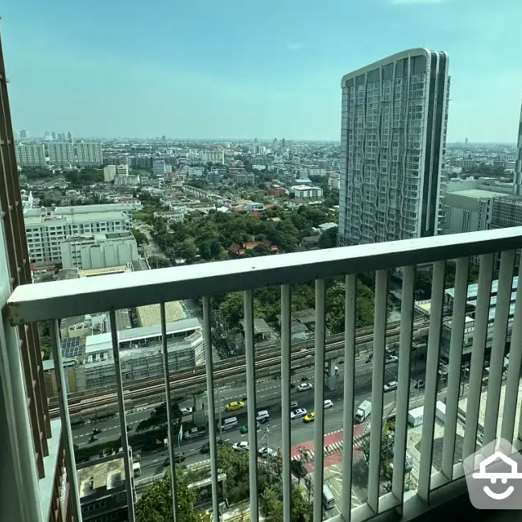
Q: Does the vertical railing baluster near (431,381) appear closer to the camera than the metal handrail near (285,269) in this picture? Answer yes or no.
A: No.
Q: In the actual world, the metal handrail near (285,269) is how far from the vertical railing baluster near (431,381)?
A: It comes to 2.8 ft.
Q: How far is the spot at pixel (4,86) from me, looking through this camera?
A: That's 4.5 ft.
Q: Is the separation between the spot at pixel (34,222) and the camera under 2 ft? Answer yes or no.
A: No.
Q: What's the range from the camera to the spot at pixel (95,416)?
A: 5.0 ft, roughly.
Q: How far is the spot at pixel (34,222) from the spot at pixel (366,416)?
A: 4.3 ft or so.
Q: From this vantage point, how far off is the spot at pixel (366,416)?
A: I'd say 6.3 ft.
